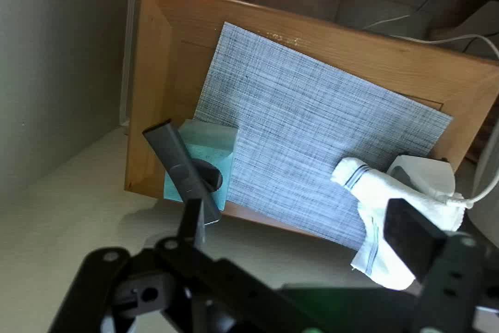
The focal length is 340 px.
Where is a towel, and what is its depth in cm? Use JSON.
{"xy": [379, 199], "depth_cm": 62.9}
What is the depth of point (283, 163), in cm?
69.0
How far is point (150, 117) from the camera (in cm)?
68.8
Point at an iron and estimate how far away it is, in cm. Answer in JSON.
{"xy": [425, 173], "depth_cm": 57.6}
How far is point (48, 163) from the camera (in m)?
0.897
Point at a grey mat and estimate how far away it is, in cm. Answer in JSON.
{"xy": [303, 115], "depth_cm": 64.8}
